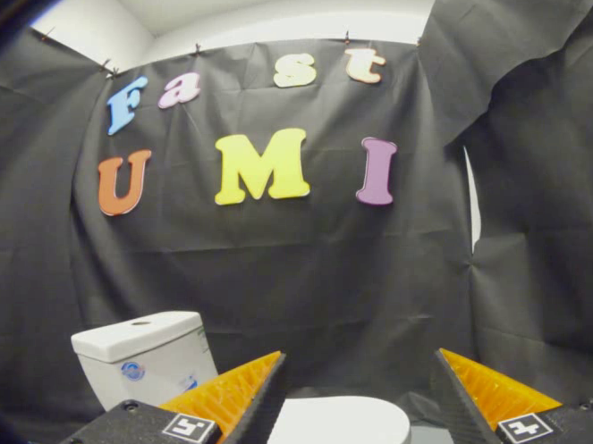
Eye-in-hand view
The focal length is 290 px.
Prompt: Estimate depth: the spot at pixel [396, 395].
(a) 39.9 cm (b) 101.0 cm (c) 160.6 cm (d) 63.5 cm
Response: (b) 101.0 cm

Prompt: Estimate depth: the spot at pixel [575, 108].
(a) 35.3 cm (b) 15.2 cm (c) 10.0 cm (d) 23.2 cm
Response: (a) 35.3 cm

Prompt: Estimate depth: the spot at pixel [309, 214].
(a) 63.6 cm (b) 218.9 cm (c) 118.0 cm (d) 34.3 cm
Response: (c) 118.0 cm

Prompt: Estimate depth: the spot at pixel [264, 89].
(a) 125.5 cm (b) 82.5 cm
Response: (a) 125.5 cm

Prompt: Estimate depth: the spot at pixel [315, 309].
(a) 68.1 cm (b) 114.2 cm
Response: (b) 114.2 cm

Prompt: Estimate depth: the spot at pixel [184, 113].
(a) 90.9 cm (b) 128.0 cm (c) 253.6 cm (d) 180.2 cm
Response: (b) 128.0 cm

